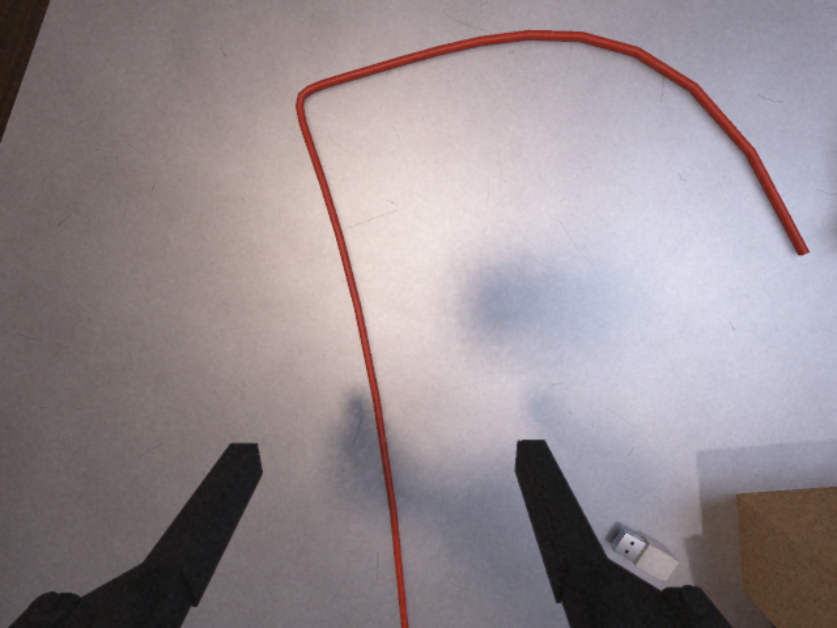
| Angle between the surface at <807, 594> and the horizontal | 90° |
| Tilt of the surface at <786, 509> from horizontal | 90° |
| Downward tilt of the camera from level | 81° |
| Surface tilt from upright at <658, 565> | 89° |
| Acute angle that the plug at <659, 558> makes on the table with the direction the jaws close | 28° |
